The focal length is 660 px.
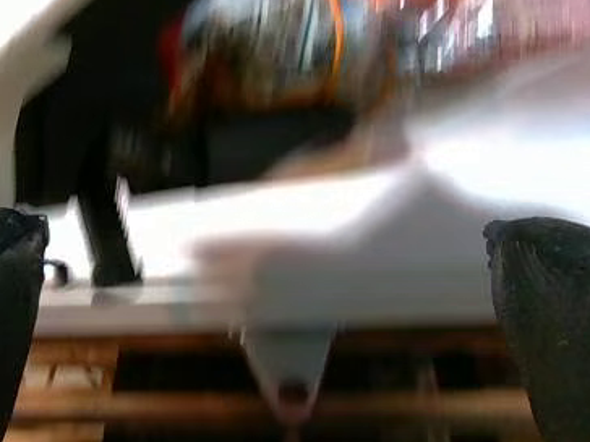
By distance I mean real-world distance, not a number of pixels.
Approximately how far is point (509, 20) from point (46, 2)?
0.10 meters

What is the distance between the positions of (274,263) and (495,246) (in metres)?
0.18

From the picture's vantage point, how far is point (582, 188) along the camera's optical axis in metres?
0.31

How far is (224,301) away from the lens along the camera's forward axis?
0.28 meters

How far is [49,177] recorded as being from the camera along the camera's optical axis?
0.13 metres

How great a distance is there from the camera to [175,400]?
0.28 metres

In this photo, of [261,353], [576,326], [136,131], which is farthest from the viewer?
[261,353]

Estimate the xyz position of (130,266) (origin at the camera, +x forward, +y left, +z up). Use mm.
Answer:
(175, 45, -12)

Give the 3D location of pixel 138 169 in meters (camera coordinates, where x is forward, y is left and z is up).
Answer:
(0.145, 0.036, 0.012)

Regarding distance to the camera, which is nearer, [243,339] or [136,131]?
[136,131]

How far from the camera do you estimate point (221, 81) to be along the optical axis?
0.14 metres

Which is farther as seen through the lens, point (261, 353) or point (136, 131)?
point (261, 353)

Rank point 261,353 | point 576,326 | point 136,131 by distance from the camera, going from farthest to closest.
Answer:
point 261,353, point 136,131, point 576,326

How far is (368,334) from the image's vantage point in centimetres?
29.1

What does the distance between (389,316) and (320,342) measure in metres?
0.03

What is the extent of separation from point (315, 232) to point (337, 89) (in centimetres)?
14.8

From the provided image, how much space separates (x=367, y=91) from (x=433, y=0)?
24mm

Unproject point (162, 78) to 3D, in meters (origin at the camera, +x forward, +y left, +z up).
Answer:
(0.127, 0.026, 0.028)

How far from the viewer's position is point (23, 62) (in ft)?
0.30

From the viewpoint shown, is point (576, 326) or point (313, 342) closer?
point (576, 326)

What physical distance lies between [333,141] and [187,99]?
3.7cm

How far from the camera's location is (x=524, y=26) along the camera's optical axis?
0.460 ft

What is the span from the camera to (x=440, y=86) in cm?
15.0
